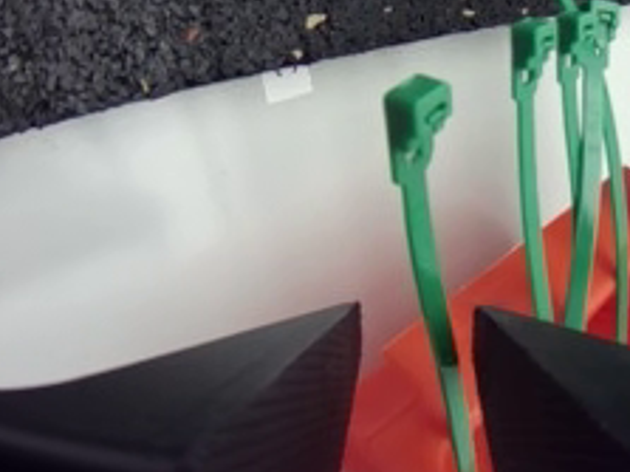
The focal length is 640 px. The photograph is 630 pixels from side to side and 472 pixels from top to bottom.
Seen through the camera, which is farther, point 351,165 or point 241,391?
point 351,165

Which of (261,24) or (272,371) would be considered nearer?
(272,371)

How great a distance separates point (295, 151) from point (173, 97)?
0.124 ft

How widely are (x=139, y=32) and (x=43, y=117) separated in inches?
1.09

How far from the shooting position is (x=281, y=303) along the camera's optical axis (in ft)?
0.582

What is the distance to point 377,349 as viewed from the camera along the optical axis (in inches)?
7.89

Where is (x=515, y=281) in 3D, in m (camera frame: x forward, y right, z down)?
(0.145, 0.046, 0.011)

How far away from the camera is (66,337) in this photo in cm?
14.3

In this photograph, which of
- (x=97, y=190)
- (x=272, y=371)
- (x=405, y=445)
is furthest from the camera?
(x=97, y=190)

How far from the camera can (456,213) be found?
211 mm

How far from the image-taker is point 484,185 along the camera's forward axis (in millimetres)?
217

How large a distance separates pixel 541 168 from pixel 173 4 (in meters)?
0.153

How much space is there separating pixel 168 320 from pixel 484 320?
90mm

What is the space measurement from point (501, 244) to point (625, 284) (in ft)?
0.261

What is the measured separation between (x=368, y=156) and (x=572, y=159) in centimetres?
7.3

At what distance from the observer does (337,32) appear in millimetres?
159

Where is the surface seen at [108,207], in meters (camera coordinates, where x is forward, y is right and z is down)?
(0.145, -0.048, -0.005)

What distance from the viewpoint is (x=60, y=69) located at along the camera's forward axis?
0.401 feet

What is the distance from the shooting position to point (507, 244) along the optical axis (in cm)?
23.0

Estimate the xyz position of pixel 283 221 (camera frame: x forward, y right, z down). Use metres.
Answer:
(0.174, -0.008, -0.004)

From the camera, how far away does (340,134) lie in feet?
0.588

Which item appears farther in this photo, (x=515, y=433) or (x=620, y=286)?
(x=620, y=286)

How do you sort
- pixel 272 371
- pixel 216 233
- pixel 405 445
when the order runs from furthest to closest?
pixel 216 233 > pixel 405 445 > pixel 272 371
